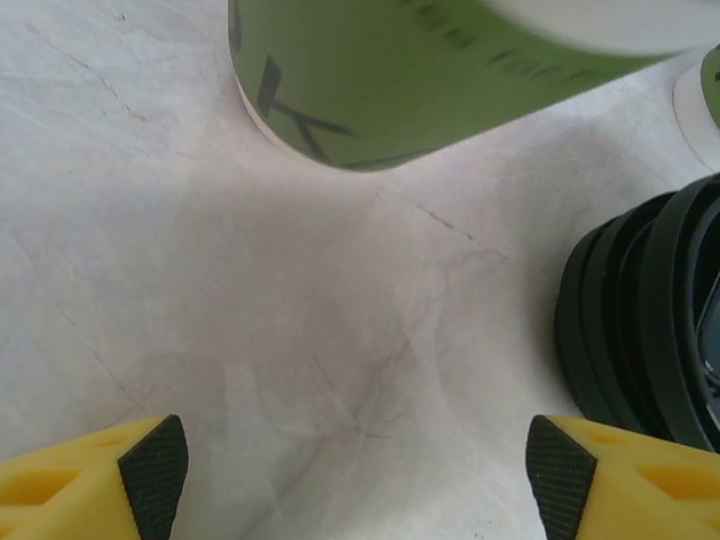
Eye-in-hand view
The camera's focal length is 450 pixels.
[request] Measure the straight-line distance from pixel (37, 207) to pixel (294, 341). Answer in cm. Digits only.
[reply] 6.7
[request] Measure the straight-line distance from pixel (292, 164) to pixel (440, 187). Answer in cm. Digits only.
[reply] 4.9
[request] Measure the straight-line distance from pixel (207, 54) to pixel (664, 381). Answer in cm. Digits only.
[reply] 14.5
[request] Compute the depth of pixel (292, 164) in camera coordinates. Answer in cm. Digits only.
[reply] 12.8
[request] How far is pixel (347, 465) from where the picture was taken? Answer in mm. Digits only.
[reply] 112
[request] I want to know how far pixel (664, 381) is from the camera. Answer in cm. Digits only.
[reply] 10.3
